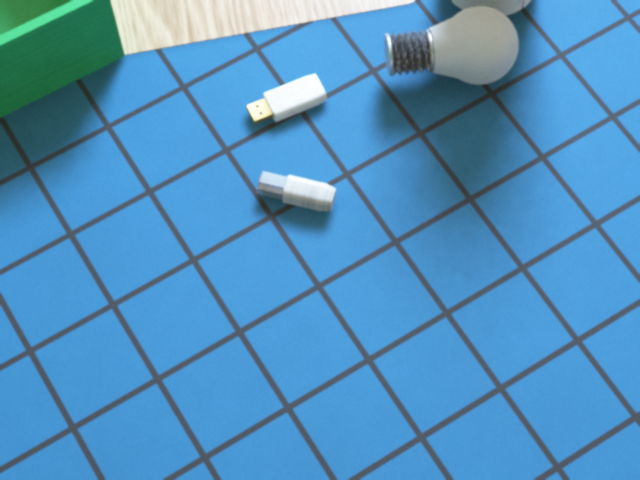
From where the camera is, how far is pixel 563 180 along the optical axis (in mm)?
745

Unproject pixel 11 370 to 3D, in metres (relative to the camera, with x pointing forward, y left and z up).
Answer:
(0.699, 0.167, -0.070)

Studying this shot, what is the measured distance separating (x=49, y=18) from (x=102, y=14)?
33mm

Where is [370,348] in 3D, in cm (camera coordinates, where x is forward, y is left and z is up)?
(70.2, -2.7, -5.9)

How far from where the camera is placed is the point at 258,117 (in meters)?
0.76

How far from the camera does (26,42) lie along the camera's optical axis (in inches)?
28.44

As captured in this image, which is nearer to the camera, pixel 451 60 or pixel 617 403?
pixel 617 403

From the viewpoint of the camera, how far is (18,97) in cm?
76.0

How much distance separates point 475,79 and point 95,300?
0.25 m

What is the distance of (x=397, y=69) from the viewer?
757 mm

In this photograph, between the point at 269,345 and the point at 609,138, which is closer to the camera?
the point at 269,345

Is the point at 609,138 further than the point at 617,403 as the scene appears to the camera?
Yes

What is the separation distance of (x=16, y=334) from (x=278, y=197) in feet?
0.54

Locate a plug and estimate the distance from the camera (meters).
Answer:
(288,100), 0.759 meters

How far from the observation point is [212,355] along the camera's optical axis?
0.70 m

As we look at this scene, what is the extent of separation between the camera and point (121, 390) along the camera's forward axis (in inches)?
27.31

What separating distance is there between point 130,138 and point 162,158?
0.078 feet

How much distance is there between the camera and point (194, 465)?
676 mm
